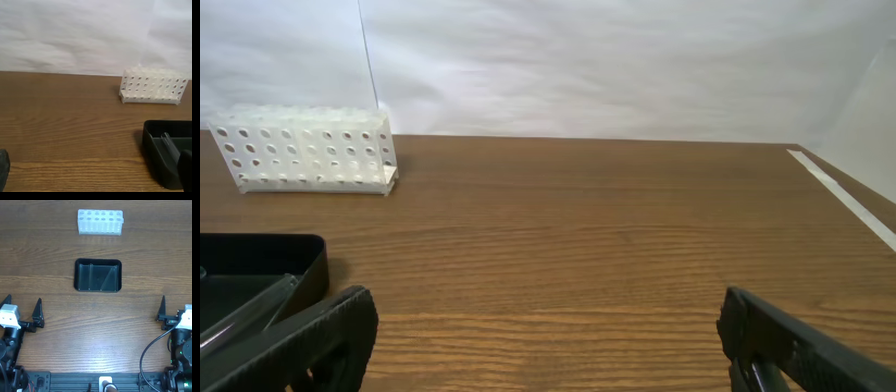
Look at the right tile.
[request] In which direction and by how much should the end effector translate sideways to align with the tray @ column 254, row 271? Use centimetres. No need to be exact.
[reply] 27 cm to the left
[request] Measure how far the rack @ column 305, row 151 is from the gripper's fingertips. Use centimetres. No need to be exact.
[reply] 43 cm
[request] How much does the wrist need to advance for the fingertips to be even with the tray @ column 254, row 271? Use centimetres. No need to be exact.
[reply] 14 cm
